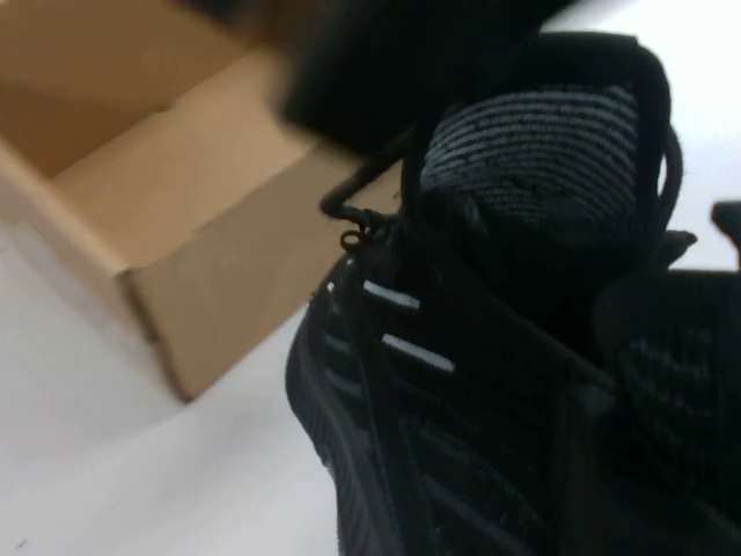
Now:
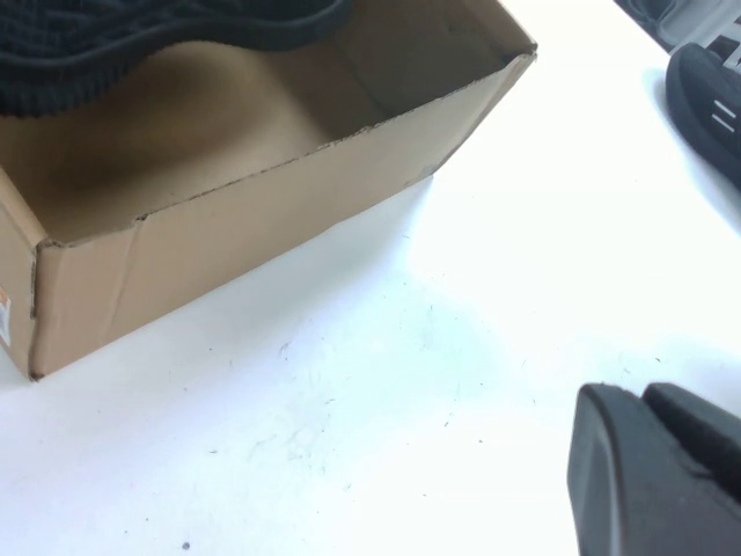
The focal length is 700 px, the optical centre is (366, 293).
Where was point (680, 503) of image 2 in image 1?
on the gripper
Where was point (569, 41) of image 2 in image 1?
out of view
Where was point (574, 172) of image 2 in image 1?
[677, 63]
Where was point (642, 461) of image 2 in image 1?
on the gripper
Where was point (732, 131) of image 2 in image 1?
out of view
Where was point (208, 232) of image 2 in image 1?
[281, 229]
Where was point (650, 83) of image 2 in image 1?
out of view
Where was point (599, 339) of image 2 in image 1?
out of view
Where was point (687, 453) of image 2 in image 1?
on the gripper
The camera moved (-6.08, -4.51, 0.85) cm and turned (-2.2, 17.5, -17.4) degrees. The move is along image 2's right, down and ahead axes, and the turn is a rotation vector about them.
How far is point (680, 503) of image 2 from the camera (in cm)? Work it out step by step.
Match in image 1: it moves with the camera, so can't triangulate
Depth ~ 7.3 cm
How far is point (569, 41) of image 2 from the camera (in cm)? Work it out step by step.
Match in image 1: out of view, so can't triangulate
Depth ~ 68.1 cm
